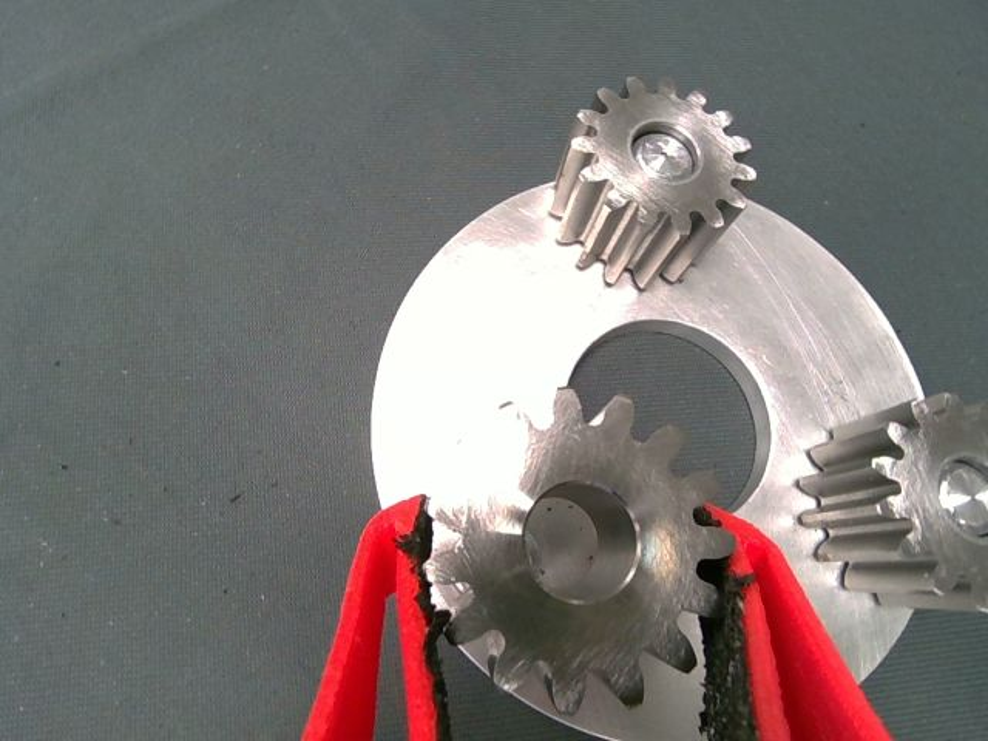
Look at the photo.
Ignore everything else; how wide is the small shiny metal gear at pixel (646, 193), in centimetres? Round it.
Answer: Roughly 4 centimeters
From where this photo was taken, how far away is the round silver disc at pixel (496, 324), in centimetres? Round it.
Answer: Roughly 14 centimeters
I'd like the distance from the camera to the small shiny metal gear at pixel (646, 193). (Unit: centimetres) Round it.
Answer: Roughly 13 centimeters
